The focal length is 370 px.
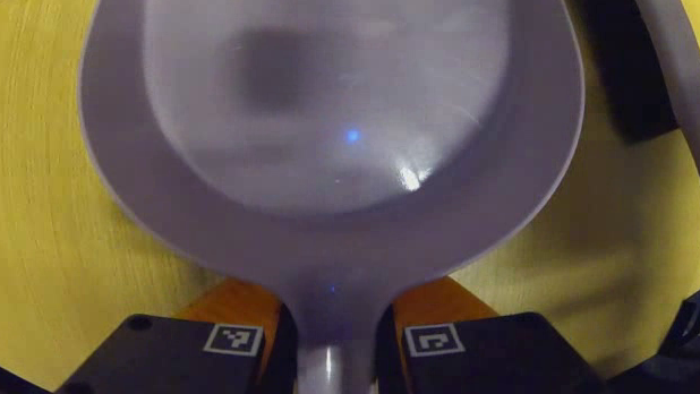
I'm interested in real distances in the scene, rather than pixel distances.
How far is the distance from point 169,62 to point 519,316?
16.9 cm

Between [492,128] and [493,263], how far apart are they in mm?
81

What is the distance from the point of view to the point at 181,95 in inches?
5.43

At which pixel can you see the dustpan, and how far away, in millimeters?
[334, 91], 144 millimeters

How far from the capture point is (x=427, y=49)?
14.2 centimetres

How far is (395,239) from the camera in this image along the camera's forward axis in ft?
0.44

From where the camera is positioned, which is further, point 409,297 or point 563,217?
point 563,217

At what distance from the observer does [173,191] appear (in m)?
0.13

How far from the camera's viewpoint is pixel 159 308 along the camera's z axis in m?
0.16

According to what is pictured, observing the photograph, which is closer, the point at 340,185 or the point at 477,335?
the point at 477,335

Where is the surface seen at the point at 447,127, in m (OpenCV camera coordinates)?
(0.043, -0.033, 0.150)

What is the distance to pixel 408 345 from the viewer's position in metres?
0.08

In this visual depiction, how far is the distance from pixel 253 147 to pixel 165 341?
0.10 meters

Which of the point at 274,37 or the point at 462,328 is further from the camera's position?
the point at 274,37

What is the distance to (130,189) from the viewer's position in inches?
4.49

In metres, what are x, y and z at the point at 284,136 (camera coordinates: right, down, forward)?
(-0.027, -0.028, 0.146)

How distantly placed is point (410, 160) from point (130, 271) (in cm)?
15.1

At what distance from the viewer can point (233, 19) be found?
13.2 cm
